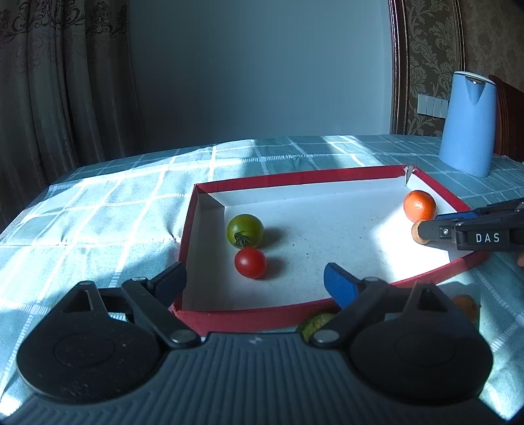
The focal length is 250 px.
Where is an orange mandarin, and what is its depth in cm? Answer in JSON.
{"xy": [419, 206], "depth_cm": 23.6}
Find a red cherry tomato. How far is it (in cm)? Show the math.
Position in the image: (250, 263)
Edges: (234, 258), (267, 266)
Size in the image = sqrt((267 - 234)^2 + (266 - 258)^2) = 34 px
Physical size ≈ 2.7 cm
Depth = focal length * physical size / size in the image = 250 * 2.7 / 34 = 19.9 cm
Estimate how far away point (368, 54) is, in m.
0.829
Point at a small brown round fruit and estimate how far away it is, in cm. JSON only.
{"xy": [416, 230], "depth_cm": 21.3}
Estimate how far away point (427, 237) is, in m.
0.185
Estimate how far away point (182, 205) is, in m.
0.315
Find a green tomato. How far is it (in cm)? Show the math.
Position in the image: (245, 230)
Edges: (226, 232), (263, 229)
Size in the image = sqrt((263 - 226)^2 + (232 - 229)^2) = 37 px
Physical size ≈ 3.4 cm
Depth = focal length * physical size / size in the image = 250 * 3.4 / 37 = 23.0 cm
